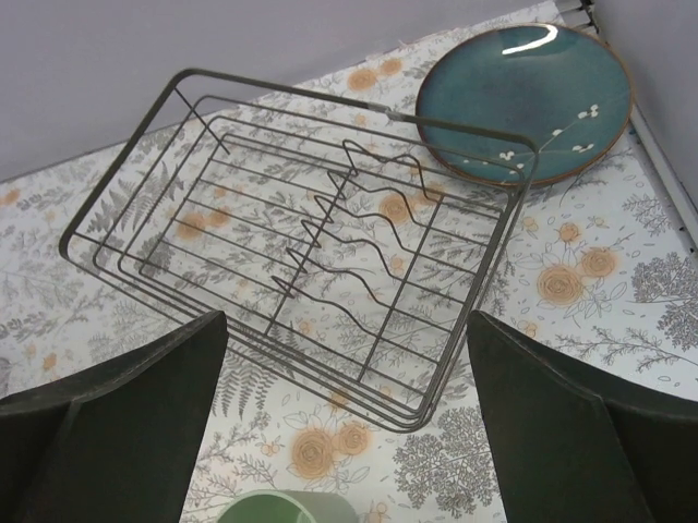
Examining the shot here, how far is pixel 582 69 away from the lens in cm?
45.3

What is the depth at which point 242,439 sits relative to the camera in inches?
16.64

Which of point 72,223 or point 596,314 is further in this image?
point 72,223

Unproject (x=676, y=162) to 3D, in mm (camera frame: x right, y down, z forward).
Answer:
(317, -100, 410)

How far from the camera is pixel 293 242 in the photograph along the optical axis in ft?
1.62

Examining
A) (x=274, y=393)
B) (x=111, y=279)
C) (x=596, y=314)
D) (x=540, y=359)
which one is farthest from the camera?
(x=111, y=279)

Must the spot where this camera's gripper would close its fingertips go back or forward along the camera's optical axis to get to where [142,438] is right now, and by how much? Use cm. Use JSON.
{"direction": "back", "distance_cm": 5.9}

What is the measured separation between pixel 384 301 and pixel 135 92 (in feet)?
1.52

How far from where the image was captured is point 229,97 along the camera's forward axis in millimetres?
612

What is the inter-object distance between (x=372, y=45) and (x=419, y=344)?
0.41 m

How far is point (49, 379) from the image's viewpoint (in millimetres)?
511

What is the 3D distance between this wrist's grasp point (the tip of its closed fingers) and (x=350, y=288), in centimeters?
30.4

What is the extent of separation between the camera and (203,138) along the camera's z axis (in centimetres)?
59.8

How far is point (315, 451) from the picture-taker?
40.0 centimetres

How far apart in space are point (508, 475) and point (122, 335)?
0.51 metres

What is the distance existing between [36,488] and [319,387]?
371mm

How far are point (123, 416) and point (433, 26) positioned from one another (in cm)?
61.1

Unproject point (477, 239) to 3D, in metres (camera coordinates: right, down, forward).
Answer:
(0.130, -0.028, 0.436)

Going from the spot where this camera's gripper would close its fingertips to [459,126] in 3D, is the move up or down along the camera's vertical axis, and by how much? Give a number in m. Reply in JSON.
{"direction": "up", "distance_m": 0.138}

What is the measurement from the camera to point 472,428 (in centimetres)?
37.3

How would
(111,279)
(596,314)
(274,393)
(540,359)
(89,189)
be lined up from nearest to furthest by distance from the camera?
(540,359), (596,314), (274,393), (111,279), (89,189)

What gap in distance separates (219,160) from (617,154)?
1.539 feet

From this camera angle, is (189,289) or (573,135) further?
(189,289)

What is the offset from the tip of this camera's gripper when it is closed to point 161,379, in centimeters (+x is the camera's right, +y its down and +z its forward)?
(-4.2, 0.7, -5.0)

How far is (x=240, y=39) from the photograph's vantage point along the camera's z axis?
54.4cm

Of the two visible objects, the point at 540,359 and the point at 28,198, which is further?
the point at 28,198

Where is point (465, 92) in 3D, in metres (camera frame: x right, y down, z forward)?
(0.134, -0.201, 0.492)
